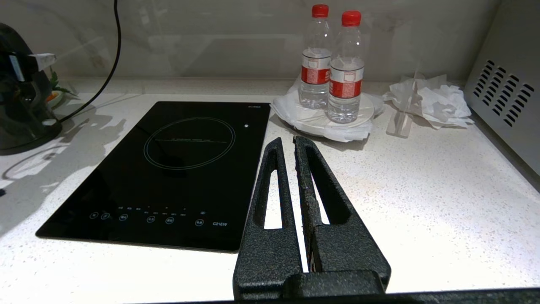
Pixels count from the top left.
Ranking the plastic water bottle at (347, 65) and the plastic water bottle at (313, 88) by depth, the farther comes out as the plastic water bottle at (313, 88).
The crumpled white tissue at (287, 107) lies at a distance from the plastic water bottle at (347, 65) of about 0.146 meters.
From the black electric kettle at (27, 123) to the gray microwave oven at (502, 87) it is 0.934 meters.
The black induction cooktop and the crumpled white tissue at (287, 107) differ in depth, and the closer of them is the black induction cooktop.
